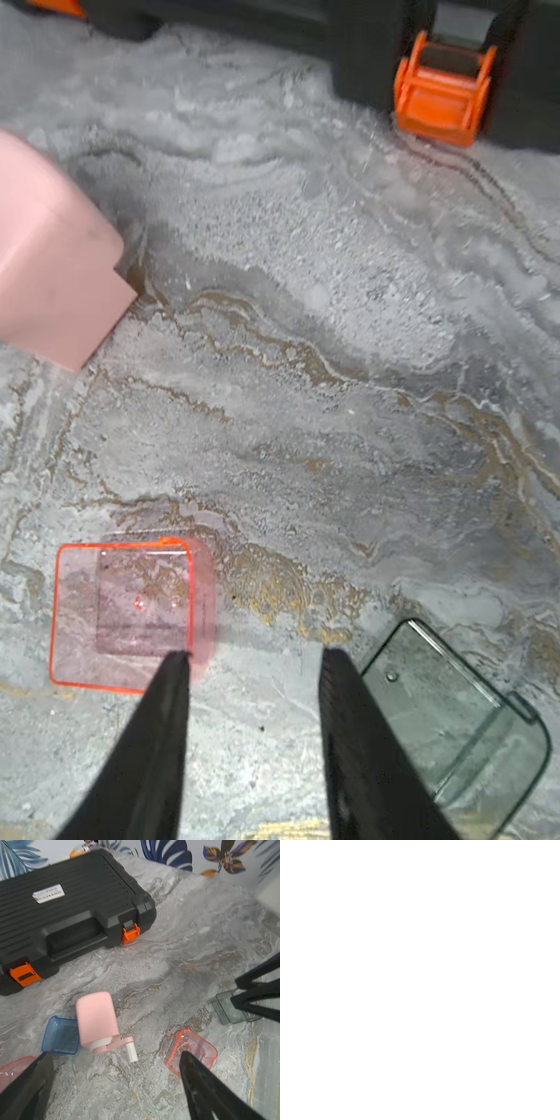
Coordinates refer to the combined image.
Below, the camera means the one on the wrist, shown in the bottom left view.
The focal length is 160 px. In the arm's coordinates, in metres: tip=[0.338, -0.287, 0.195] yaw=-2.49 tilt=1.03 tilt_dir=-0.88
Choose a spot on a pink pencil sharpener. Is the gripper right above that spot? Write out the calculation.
Pink pencil sharpener: pixel (96, 1019)
Going straight down, the gripper lands at: (124, 1070)
Error right in the picture ≈ -0.035 m
Error up in the picture ≈ 0.054 m
Picture right, in the arm's axes = (cos(yaw), sin(yaw)) = (cos(-2.49), sin(-2.49)) = (-0.795, -0.606)
Picture up, in the arm's axes = (-sin(yaw), cos(yaw)) = (0.606, -0.795)
Move = error right × picture right + error up × picture up = -0.035 × (-0.795, -0.606) + 0.054 × (0.606, -0.795) = (0.061, -0.022) m
Goal = tip + move = (0.338, -0.287) + (0.061, -0.022) = (0.399, -0.309) m
Length of the move = √(0.061² + (-0.022)²) = 0.065 m
Lined up (within 0.02 m)? 0.065 ≥ 0.02, so no
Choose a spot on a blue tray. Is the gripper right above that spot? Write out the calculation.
Blue tray: pixel (62, 1036)
Going straight down, the gripper lands at: (124, 1070)
Error right in the picture ≈ -0.109 m
Error up in the picture ≈ 0.049 m
Picture right, in the arm's axes = (cos(yaw), sin(yaw)) = (cos(-2.49), sin(-2.49)) = (-0.795, -0.606)
Picture up, in the arm's axes = (-sin(yaw), cos(yaw)) = (0.606, -0.795)
Move = error right × picture right + error up × picture up = -0.109 × (-0.795, -0.606) + 0.049 × (0.606, -0.795) = (0.116, 0.027) m
Goal = tip + move = (0.338, -0.287) + (0.116, 0.027) = (0.454, -0.260) m
Length of the move = √(0.116² + 0.027²) = 0.119 m
Lined up (within 0.02 m)? 0.119 ≥ 0.02, so no
